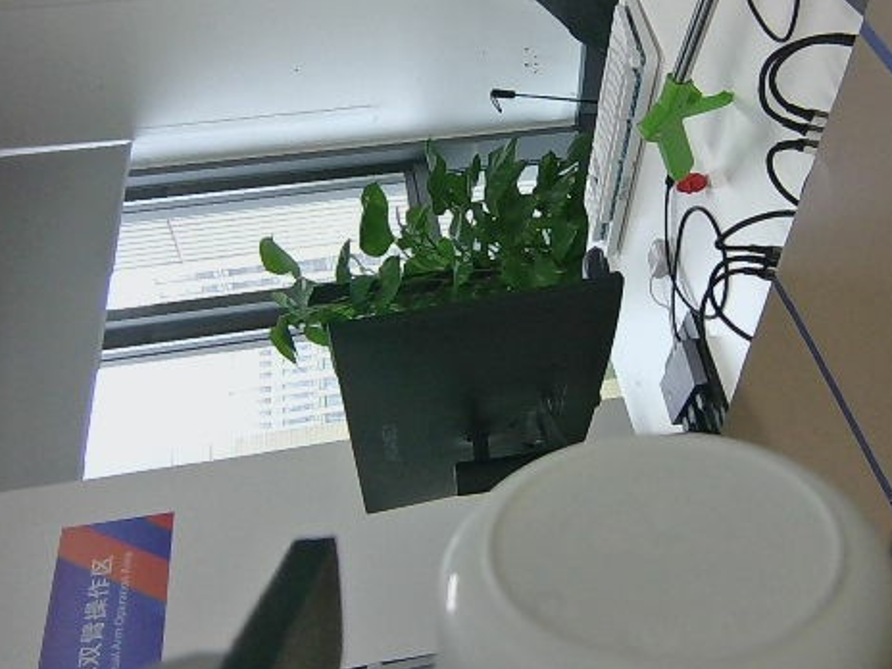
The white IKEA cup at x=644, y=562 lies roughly 5.0 cm from the fingertips.
